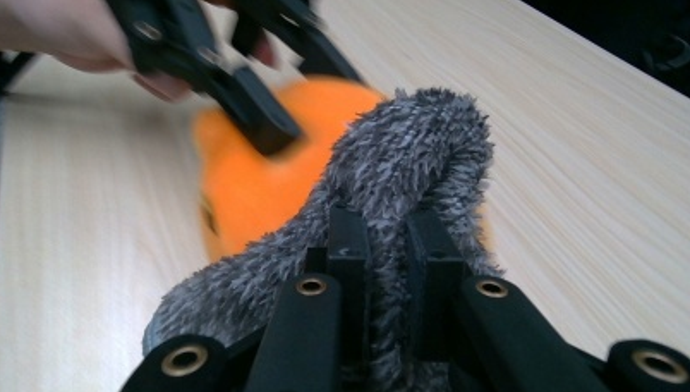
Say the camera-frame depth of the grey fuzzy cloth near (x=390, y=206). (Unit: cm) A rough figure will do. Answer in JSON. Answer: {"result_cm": 9}
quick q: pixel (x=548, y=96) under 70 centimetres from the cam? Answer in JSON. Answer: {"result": true}
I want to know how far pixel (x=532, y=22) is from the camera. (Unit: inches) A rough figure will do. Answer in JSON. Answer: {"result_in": 19}
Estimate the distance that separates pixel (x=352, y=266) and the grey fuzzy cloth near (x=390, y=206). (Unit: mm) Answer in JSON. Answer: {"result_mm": 22}
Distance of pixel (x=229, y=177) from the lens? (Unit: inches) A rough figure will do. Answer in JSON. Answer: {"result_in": 5}
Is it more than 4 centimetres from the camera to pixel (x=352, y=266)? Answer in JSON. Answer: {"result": true}
